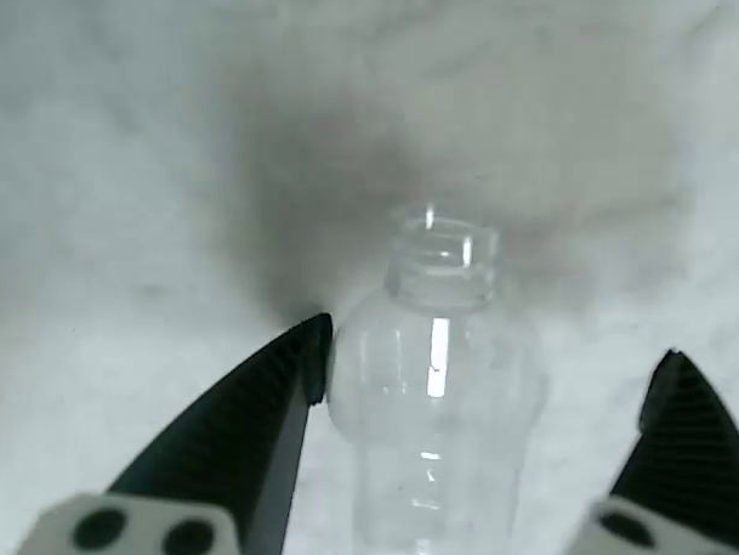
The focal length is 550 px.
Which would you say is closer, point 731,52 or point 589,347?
point 731,52

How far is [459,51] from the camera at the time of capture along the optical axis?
109mm

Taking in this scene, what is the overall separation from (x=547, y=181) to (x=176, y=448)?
0.092 metres

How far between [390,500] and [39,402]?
0.094 m

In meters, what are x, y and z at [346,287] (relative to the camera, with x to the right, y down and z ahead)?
(-0.005, 0.002, 0.125)

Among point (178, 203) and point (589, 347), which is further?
point (589, 347)

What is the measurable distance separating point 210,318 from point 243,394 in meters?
0.028

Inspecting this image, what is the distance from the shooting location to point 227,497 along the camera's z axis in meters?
0.082

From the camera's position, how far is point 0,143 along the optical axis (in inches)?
4.24

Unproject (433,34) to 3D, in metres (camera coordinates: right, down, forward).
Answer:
(0.013, -0.047, 0.107)

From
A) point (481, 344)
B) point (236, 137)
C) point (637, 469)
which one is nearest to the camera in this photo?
point (637, 469)

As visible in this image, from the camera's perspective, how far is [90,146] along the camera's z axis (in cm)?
10.9

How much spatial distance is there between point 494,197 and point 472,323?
0.104 ft

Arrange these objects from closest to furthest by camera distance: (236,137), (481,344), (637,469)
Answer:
(637,469) < (236,137) < (481,344)

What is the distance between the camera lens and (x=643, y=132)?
120mm

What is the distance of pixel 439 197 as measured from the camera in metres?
0.120

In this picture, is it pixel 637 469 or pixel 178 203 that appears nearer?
pixel 637 469

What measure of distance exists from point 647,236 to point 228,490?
107 millimetres

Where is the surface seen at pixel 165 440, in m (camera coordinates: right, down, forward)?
(-0.034, 0.027, 0.092)

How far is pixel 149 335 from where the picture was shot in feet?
0.416

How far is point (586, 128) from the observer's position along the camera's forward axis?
4.63 inches

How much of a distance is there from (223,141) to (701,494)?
103 millimetres

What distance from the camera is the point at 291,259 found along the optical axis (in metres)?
0.121
